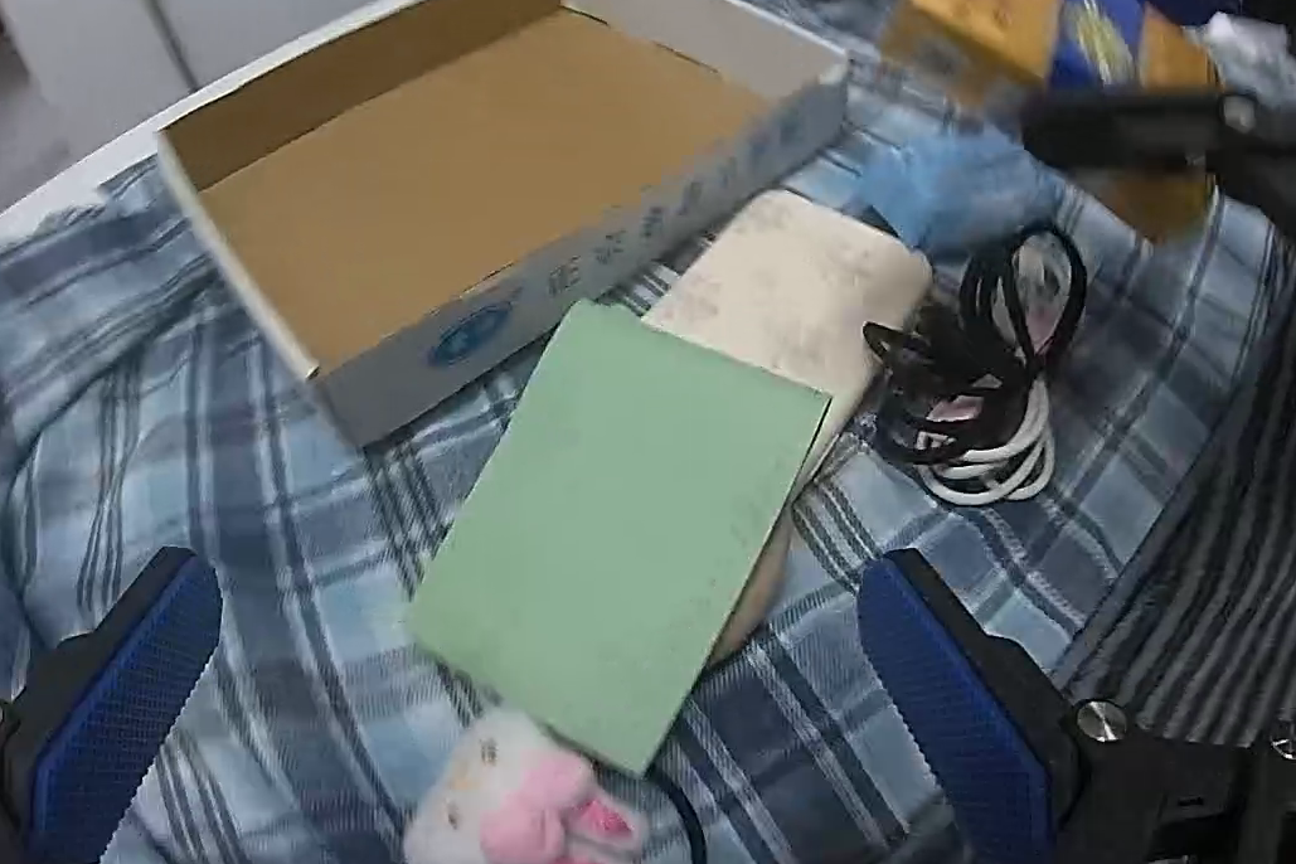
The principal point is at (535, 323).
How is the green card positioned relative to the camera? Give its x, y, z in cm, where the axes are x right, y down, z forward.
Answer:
(2.0, 4.4, 17.1)
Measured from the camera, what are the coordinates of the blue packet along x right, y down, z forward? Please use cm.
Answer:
(14.7, -5.5, 24.1)
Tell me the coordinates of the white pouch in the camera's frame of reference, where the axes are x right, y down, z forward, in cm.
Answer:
(8.6, -1.3, 24.1)
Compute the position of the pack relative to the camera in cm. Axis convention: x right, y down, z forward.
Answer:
(10.6, -6.8, 13.3)
